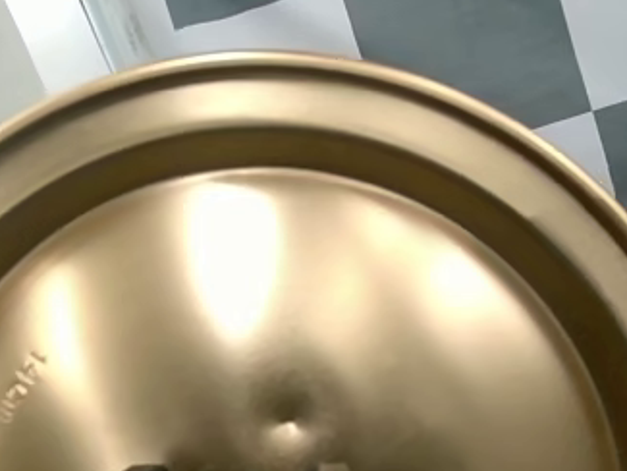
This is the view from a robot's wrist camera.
What is the distance between the spot at pixel (581, 313) and the gold lid at (271, 288), measured point to point?
(A) 28 mm
(B) 60 mm
B
Between the spot at pixel (56, 466) and the spot at pixel (120, 53), how far is it?
(A) 5509 mm
(B) 582 mm
(C) 2604 mm
(D) 1231 mm
B
Compare the spot at pixel (618, 105) with the gold lid at (271, 288): which one is closer to the camera?
(A) the spot at pixel (618, 105)
(B) the gold lid at (271, 288)
B
What is the depth value of the spot at pixel (120, 53)?
(A) 398 mm
(B) 140 mm
(C) 673 mm
(D) 236 mm
C
does the spot at pixel (180, 365) sit closer to the lens than the spot at pixel (572, 53) does
(A) Yes
(B) No
A
Quick sanity check: the spot at pixel (56, 466) more than 200 mm out from the camera?
(A) No
(B) Yes
A
